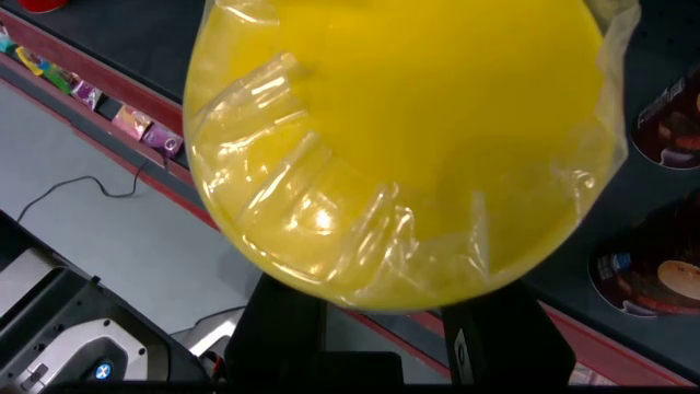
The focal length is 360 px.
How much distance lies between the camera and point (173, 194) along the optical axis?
4.260 ft

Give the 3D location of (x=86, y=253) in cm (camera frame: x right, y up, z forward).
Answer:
(-99.2, -20.4, 136.6)

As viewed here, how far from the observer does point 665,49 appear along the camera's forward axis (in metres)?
0.35

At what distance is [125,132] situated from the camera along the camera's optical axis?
909mm

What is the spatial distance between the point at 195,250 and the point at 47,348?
922 millimetres

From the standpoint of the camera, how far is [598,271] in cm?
26.6

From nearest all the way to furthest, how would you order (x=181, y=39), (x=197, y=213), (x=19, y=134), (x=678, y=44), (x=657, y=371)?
(x=657, y=371), (x=678, y=44), (x=181, y=39), (x=197, y=213), (x=19, y=134)

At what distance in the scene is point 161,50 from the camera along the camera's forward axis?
43.1 cm

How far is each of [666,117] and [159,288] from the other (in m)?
1.41

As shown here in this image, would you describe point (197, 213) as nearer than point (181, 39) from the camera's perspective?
No

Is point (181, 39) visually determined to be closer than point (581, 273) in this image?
No

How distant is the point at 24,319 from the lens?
42.3cm

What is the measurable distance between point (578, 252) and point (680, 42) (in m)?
0.24

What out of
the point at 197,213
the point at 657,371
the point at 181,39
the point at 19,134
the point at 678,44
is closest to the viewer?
the point at 657,371

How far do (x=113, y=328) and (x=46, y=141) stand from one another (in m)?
1.59

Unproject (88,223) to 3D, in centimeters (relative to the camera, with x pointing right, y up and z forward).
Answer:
(-101.6, -9.4, 140.5)

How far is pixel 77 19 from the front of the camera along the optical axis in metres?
0.47

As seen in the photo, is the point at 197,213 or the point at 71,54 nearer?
the point at 71,54

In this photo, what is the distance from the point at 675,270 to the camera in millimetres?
203

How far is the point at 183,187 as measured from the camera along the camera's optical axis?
1.28m

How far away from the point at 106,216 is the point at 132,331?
1.21 meters

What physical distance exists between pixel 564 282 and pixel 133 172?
149.9 cm

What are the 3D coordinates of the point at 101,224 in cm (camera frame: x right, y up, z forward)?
(-95.8, -9.8, 139.5)
